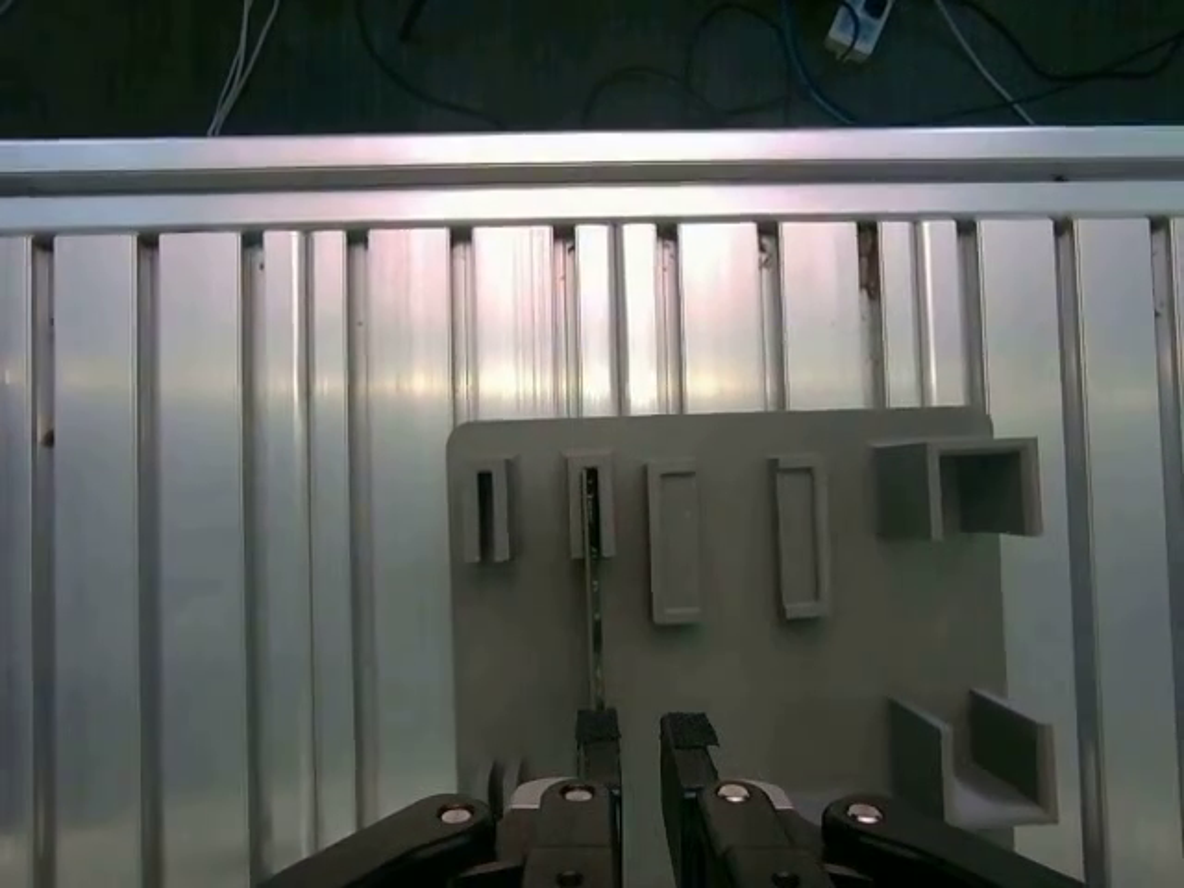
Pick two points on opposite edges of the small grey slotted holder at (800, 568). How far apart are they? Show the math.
Physical span ≈ 20.5 cm
Edge pixels: (455, 658), (1002, 637)
Span in pixels = sqrt((1002 - 455)^2 + (658 - 637)^2) = 547 px
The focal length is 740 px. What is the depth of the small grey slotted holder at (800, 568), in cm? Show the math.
Depth = focal length * physical span / span in pixels = 740 * 20.5 / 547 = 27.7 cm
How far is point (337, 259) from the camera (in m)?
0.281
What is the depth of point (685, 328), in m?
0.283
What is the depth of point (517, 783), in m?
0.259
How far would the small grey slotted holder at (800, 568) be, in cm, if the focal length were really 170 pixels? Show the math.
Depth = focal length * physical span / span in pixels = 170 * 20.5 / 547 = 6.4 cm
